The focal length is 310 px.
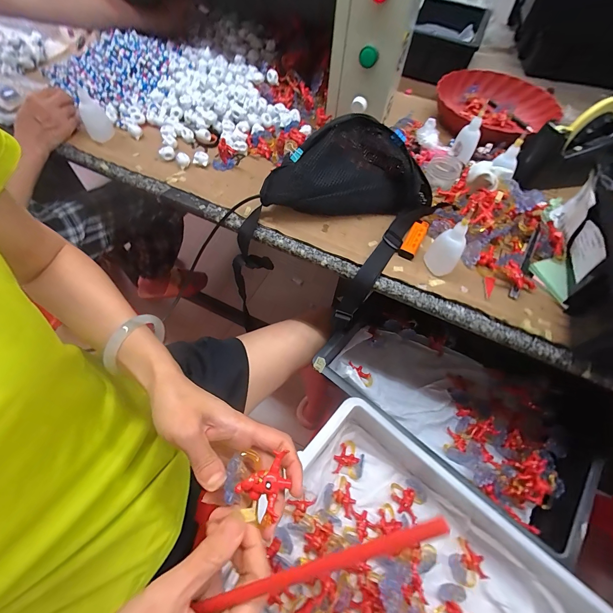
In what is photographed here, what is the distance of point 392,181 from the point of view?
0.470 metres

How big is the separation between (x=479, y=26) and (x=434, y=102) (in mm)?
368

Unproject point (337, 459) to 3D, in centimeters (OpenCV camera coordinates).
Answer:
(5.4, 26.5, 53.3)

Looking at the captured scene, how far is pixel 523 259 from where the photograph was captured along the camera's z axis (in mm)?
441

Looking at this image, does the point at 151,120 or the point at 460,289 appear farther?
the point at 151,120

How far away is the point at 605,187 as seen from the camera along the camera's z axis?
411mm

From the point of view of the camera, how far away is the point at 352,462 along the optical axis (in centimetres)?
53.0

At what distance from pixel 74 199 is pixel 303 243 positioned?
563 mm

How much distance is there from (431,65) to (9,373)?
976 mm

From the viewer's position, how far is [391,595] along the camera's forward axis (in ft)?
1.332

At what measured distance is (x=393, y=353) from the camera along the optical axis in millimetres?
648

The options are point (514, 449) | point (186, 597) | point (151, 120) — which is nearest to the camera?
point (186, 597)

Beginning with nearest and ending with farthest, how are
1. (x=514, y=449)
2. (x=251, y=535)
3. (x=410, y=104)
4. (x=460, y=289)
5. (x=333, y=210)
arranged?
(x=251, y=535) < (x=460, y=289) < (x=333, y=210) < (x=514, y=449) < (x=410, y=104)

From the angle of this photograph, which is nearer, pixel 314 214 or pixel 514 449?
pixel 314 214

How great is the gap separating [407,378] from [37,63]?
1104 millimetres

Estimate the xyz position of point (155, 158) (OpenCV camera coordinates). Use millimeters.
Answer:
(-275, -269, 562)

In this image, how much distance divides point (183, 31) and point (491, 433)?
117.1 centimetres

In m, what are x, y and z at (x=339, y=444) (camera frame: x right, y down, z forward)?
(0.057, 0.242, 0.539)

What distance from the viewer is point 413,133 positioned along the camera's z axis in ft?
1.993

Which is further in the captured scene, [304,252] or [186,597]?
[304,252]

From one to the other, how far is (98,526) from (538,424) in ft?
2.218

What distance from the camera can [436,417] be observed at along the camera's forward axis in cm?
57.6

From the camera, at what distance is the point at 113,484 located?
29.6 centimetres
